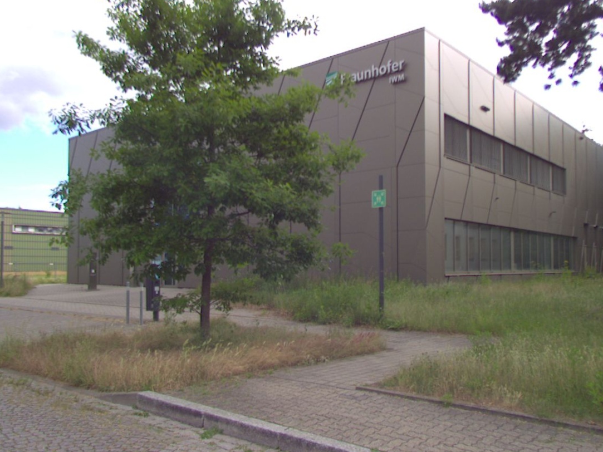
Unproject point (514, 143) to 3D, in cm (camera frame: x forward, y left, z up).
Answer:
(2793, -1060, 396)

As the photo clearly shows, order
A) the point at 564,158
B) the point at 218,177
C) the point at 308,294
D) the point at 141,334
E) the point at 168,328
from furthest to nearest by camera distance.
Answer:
the point at 564,158, the point at 308,294, the point at 168,328, the point at 141,334, the point at 218,177

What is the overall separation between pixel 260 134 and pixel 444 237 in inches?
534

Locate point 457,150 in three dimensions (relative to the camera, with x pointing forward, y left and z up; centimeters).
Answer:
(2302, -639, 302)

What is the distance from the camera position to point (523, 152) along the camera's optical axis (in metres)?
28.8

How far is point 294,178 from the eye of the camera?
977 centimetres

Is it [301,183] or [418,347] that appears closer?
[301,183]

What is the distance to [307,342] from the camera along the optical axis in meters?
10.1

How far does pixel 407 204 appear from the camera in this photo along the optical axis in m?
21.1

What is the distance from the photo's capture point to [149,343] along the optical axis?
11004 millimetres

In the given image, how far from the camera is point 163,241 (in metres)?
8.43

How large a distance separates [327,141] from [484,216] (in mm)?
16692

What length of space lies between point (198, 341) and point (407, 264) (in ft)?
38.7

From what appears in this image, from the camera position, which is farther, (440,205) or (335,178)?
(440,205)

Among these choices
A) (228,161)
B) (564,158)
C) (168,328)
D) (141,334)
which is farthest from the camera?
(564,158)

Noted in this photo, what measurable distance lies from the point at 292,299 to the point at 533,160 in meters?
18.7

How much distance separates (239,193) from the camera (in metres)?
7.67

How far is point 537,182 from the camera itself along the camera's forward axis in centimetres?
3083

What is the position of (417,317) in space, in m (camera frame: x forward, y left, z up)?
(13.06, -2.73, -2.09)

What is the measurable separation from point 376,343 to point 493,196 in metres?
17.8

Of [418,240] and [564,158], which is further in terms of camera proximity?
[564,158]

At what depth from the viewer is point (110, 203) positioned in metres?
9.01

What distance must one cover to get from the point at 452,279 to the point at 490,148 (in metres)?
7.20
